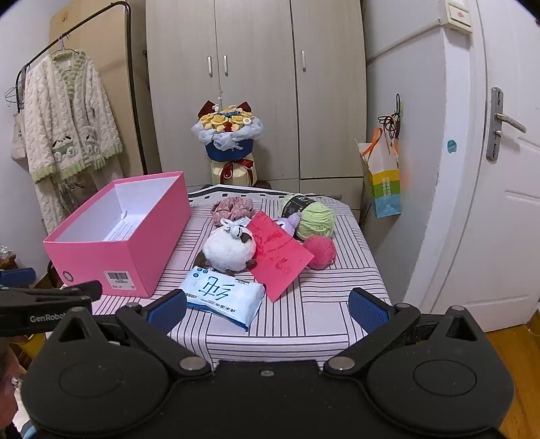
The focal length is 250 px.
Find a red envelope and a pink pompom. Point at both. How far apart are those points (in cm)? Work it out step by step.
Red envelope: pixel (280, 256), depth: about 39.1 cm
Pink pompom: pixel (321, 247), depth: about 41.0 cm
Difference across the image: about 7.1 cm
Depth difference = 41.0 - 39.1 = 1.9 cm
Distance = sqrt(difference across the image^2 + depth difference^2) = sqrt(7.1^2 + 1.9^2) = 7.3 cm
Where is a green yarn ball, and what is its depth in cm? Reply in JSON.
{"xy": [317, 220], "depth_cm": 45.1}
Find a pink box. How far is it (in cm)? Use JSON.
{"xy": [115, 229], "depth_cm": 55.3}
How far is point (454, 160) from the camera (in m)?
0.543
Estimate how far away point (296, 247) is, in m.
0.381
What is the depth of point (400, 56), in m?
0.667
